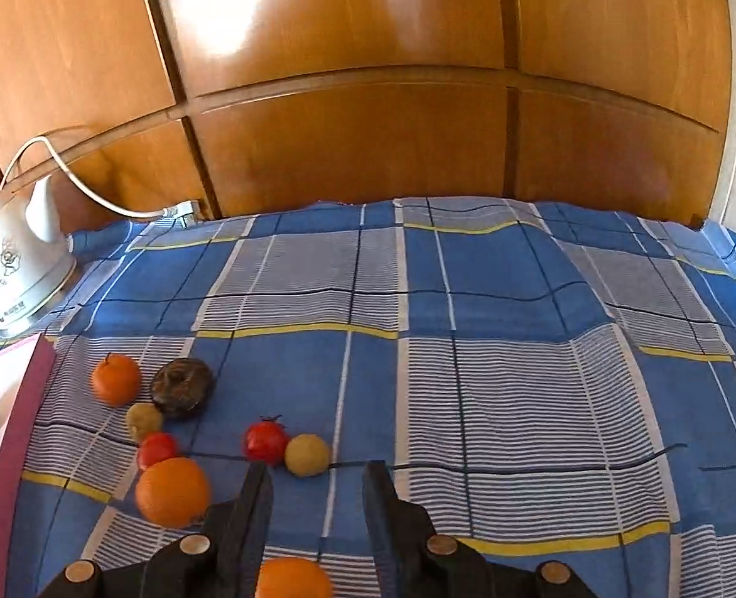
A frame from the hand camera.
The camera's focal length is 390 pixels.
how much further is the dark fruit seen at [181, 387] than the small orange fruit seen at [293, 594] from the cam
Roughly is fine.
Approx. 4 in

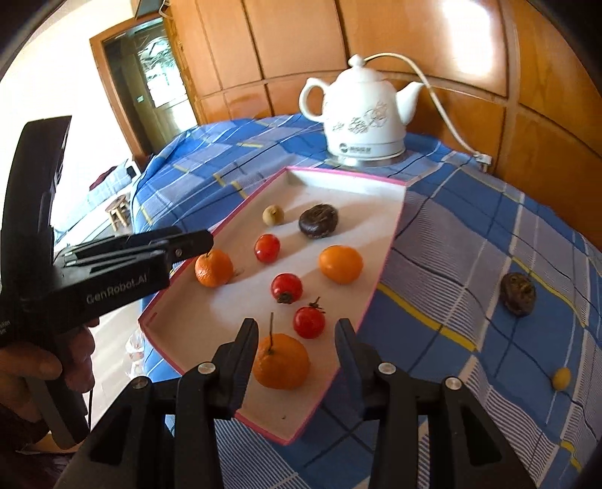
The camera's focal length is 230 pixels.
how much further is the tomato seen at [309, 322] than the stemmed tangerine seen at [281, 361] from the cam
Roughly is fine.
Approx. 1 in

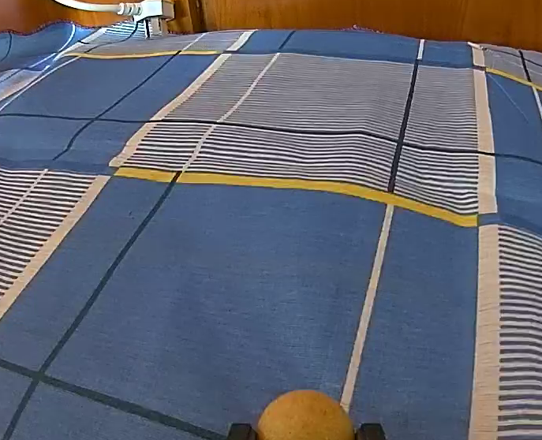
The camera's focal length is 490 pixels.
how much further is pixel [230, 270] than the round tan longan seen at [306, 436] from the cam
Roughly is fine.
Approx. 3 in

